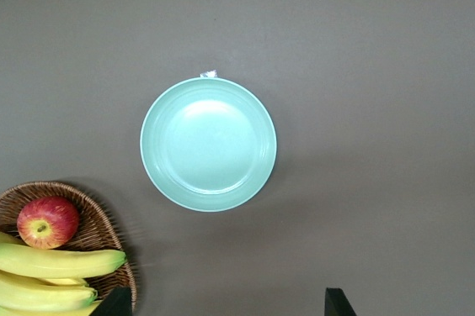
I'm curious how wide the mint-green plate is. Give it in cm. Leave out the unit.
19.8
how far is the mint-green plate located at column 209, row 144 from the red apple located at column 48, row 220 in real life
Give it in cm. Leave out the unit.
24.6
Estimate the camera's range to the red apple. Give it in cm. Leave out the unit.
44.5
